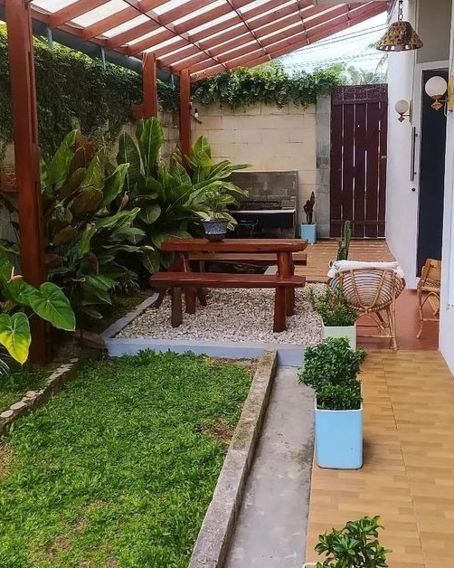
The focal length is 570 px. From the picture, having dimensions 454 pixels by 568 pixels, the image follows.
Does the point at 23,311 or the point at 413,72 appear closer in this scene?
the point at 23,311

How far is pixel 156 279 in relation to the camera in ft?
16.1

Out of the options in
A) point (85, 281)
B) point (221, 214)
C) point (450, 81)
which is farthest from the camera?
point (221, 214)

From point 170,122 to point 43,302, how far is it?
592 cm

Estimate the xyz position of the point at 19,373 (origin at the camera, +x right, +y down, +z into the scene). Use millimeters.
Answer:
(-1452, 619, 4046)

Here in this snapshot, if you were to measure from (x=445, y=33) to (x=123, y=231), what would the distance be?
3709mm

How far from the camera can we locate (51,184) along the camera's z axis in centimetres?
451

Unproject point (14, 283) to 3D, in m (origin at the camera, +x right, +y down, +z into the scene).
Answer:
(-1.44, -0.01, 3.86)

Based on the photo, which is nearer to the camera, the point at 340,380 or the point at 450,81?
the point at 340,380

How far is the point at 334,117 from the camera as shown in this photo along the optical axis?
32.6 feet

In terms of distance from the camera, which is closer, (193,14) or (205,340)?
(205,340)

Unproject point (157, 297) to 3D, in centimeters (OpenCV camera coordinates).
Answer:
(-73, 13, 605)

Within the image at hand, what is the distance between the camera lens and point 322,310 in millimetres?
4170

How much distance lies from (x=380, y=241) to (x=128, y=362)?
22.1ft

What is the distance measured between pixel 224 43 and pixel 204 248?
4.18 m

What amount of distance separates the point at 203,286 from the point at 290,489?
229 cm

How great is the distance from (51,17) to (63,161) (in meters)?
1.28

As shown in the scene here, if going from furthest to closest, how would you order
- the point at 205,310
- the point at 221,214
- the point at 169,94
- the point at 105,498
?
1. the point at 169,94
2. the point at 221,214
3. the point at 205,310
4. the point at 105,498

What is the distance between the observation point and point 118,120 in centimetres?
722

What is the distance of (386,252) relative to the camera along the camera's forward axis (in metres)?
8.62

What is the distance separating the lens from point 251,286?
4730mm

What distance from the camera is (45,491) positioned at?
9.15 feet

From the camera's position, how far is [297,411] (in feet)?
12.1
